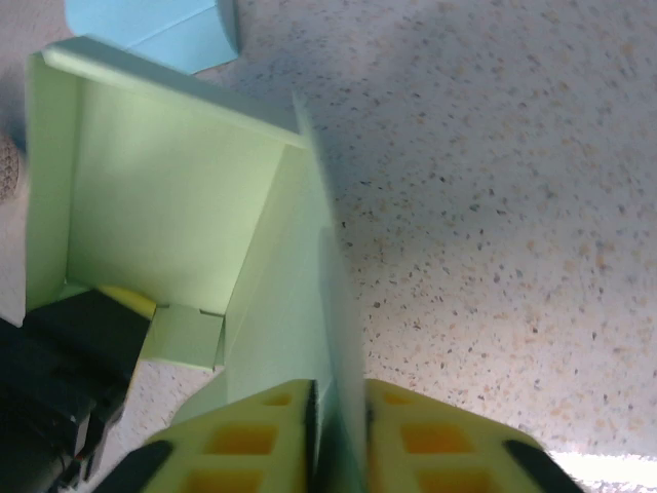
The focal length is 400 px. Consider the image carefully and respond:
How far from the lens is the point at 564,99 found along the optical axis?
0.169 m

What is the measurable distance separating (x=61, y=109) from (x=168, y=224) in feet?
0.229

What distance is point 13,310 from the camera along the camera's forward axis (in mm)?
471

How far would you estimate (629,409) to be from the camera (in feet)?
0.515

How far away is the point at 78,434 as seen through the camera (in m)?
0.162

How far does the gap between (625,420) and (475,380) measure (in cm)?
5.8

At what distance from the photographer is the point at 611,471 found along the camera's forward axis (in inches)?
6.30

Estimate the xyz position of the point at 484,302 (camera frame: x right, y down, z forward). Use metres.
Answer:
(0.072, 0.024, 0.187)

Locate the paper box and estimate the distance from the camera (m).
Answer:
(164, 195), 0.200 m

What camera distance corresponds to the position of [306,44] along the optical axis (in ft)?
0.792

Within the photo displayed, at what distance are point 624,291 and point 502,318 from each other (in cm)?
4.8

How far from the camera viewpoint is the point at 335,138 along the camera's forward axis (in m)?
0.231

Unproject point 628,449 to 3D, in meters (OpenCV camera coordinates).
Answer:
(0.118, 0.078, 0.157)

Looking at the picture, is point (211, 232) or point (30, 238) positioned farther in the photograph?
point (211, 232)

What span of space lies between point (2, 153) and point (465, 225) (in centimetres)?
46.4

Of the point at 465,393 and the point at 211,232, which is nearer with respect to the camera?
the point at 465,393

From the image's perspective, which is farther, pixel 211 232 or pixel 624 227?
pixel 211 232

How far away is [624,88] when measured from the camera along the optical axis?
0.158m
